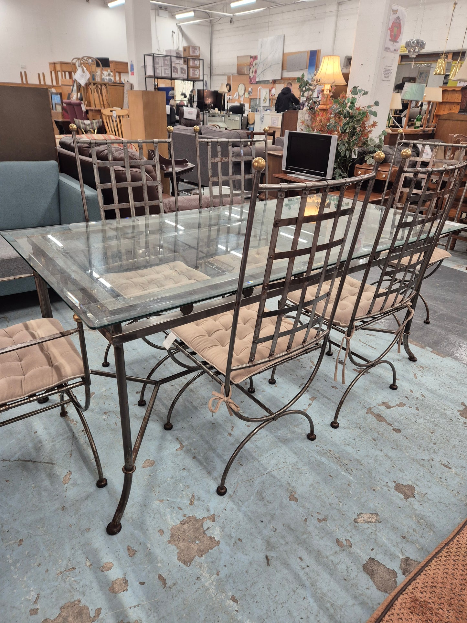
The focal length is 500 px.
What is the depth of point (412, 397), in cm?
215.0
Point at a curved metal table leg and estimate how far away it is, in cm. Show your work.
Pixel: (125, 438)
Edges: (118, 533), (121, 344)
Size in the image = √((121 - 118)² + (533 - 344)²) = 189 px
Physical size ≈ 56.7 cm
Depth = focal length × physical size / size in the image = 500 × 56.7 / 189 = 150.0 cm
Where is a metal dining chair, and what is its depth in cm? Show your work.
Pixel: (278, 277)
Edges: (218, 494), (380, 153)
Size in the image = √((380 - 218)² + (494 - 153)²) = 378 px
Physical size ≈ 125.0 cm
Depth = focal length × physical size / size in the image = 500 × 125.0 / 378 = 165.3 cm
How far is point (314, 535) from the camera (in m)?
1.53
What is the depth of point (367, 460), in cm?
180.5
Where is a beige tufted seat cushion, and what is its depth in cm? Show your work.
Pixel: (220, 339)
Edges: (180, 338), (313, 337)
Size in the image = √((313 - 180)² + (338 - 337)²) = 133 px
Physical size ≈ 46.1 cm
Depth = focal length × physical size / size in the image = 500 × 46.1 / 133 = 173.3 cm
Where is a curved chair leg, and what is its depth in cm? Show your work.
Pixel: (248, 436)
Edges: (216, 489), (304, 412)
Size in the image = √((304 - 216)² + (489 - 412)²) = 117 px
Physical size ≈ 38.8 cm
Depth = focal length × physical size / size in the image = 500 × 38.8 / 117 = 165.8 cm
